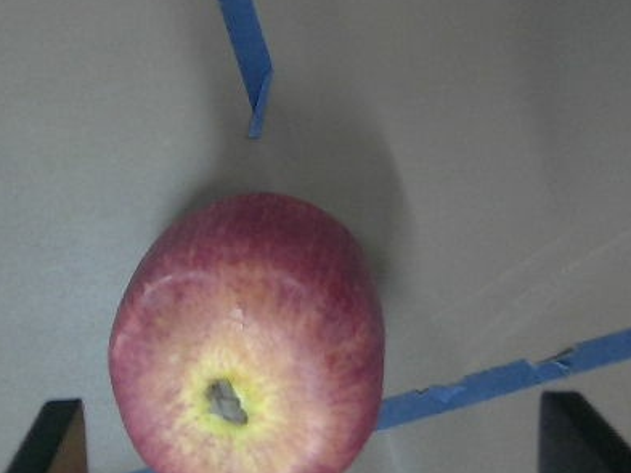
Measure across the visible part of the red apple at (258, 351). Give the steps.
True size ≈ 6.6 cm
Endpoints: (109, 351), (382, 351)
Size in pixels = 382 - 109 = 273 px
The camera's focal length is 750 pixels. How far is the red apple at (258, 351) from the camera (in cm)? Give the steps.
Distance = focal length * true size / size in pixels = 750 * 6.6 / 273 = 18.1 cm
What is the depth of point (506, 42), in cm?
22.3
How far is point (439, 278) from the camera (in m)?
0.234
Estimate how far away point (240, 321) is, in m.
0.172
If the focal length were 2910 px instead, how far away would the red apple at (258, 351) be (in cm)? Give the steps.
Distance = focal length * true size / size in pixels = 2910 * 6.6 / 273 = 70.4 cm
